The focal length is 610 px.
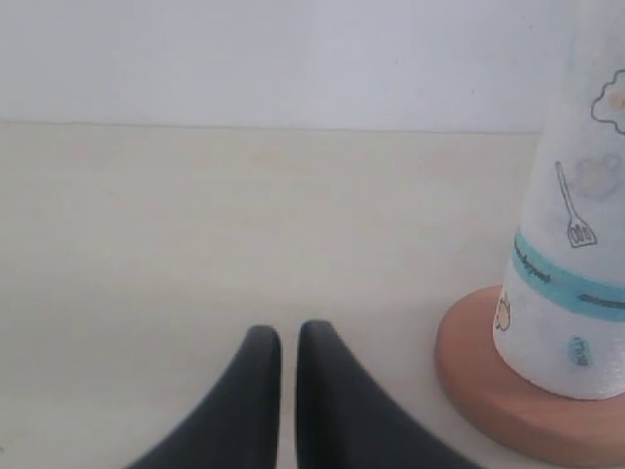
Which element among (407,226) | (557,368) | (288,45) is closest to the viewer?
(557,368)

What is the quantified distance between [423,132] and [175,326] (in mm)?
386

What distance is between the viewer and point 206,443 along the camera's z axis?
7.3cm

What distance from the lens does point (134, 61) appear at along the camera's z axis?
643 mm

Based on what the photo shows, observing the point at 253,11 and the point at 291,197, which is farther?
the point at 253,11

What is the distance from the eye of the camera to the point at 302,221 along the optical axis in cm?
51.2

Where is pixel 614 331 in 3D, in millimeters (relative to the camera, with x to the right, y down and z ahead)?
(139, 45, 292)

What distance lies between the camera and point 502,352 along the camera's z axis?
0.340 metres

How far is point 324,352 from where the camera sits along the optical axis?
0.101 meters

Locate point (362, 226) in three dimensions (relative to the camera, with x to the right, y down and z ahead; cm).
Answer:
(4.1, -0.7, 50.5)

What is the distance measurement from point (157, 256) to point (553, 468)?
0.300 m

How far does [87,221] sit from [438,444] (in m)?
0.482

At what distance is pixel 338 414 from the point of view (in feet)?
0.269

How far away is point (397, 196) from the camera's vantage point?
21.63 inches

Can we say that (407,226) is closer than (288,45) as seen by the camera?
Yes

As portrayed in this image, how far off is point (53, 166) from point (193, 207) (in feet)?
0.559

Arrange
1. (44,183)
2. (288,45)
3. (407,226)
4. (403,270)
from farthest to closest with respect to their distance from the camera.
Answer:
(288,45)
(44,183)
(407,226)
(403,270)

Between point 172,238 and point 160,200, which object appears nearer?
point 172,238

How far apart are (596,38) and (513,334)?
0.156m

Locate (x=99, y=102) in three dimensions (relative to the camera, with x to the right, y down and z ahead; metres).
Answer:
(-0.236, -0.145, 0.672)

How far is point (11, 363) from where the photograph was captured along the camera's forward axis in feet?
1.205

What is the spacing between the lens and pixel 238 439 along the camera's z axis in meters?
0.074

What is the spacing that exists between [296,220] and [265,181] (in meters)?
0.077
